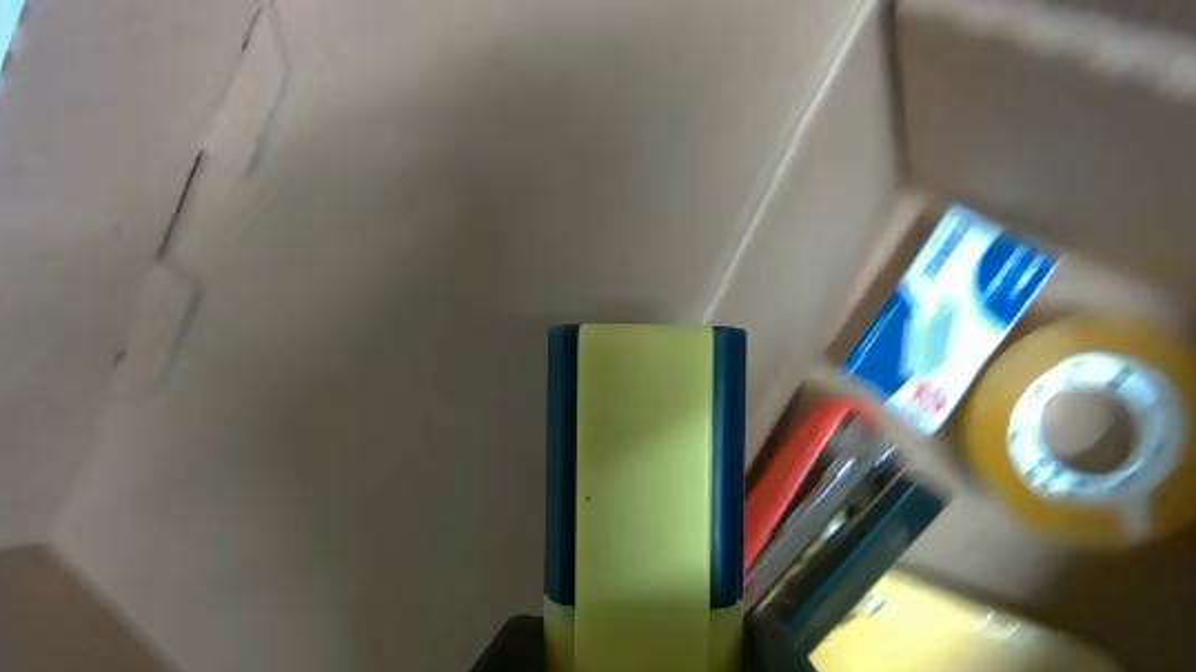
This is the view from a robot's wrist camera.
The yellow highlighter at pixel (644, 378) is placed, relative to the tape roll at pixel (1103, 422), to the left in this shot.
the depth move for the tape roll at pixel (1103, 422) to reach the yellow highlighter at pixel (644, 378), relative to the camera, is closer
